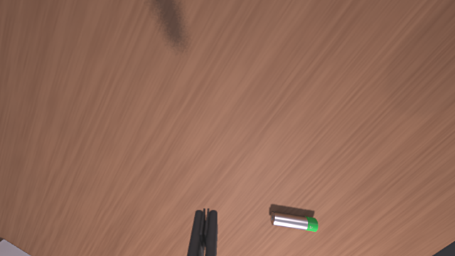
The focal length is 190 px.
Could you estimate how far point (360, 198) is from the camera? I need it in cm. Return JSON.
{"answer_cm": 20.7}

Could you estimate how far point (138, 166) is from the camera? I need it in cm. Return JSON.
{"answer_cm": 19.4}

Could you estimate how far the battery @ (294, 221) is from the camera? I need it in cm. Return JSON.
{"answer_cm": 20.4}

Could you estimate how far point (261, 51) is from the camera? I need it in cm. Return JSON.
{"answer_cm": 15.4}

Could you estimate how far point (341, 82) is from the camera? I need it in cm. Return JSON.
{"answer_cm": 16.2}

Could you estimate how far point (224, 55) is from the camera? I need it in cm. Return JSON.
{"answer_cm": 15.5}

